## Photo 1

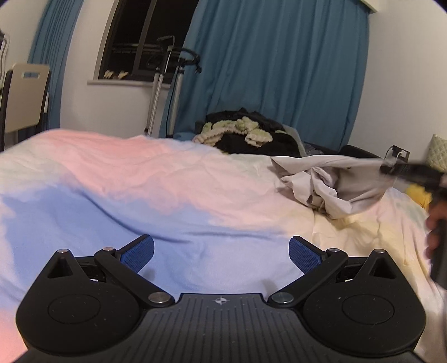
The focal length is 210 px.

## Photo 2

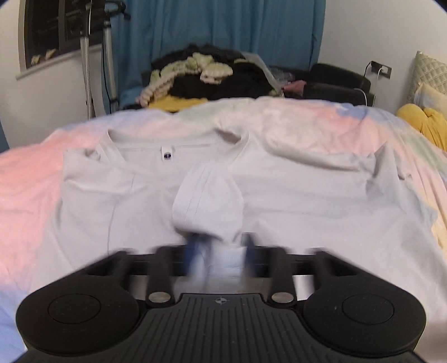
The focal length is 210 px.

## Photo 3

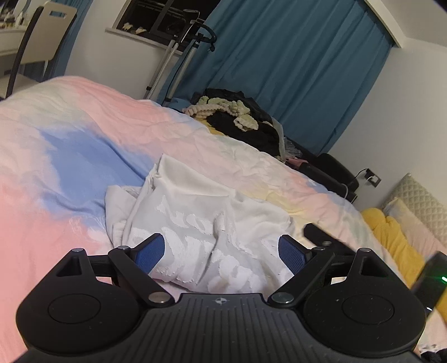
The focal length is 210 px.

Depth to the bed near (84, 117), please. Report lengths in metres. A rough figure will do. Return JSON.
{"answer_m": 0.4}
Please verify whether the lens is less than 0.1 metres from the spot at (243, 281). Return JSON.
{"answer": false}
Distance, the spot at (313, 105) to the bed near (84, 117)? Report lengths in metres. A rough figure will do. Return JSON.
{"answer_m": 1.9}
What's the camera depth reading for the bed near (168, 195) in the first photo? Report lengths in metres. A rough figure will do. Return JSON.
{"answer_m": 0.3}
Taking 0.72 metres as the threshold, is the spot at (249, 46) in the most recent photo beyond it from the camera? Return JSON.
{"answer": true}
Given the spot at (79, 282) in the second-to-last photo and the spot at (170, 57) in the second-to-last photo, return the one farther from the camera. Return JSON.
{"answer": "spot at (170, 57) in the second-to-last photo"}
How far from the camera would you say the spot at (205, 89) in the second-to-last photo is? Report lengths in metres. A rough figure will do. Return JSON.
{"answer_m": 0.9}
